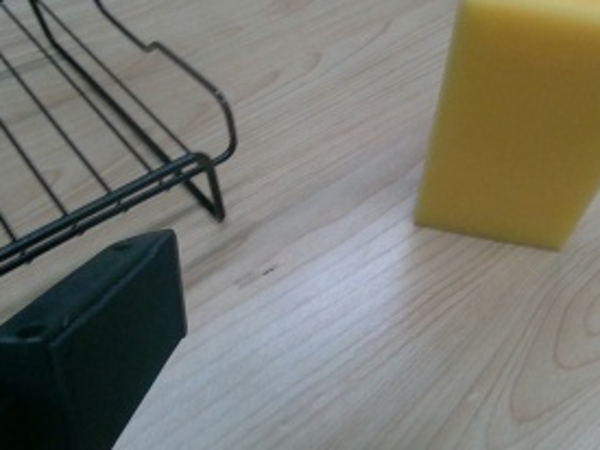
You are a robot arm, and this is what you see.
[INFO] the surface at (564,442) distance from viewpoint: 6 inches
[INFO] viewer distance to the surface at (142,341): 3 inches
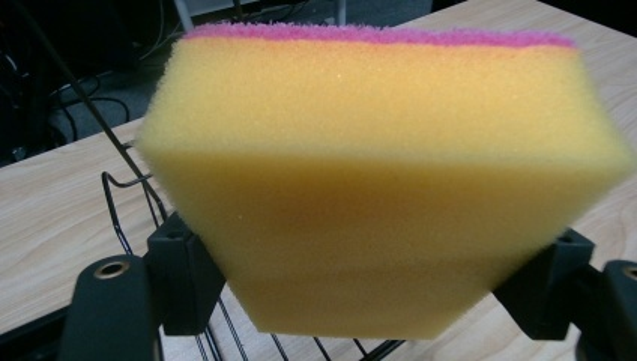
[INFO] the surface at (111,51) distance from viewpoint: 52 inches
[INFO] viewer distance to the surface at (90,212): 11 inches
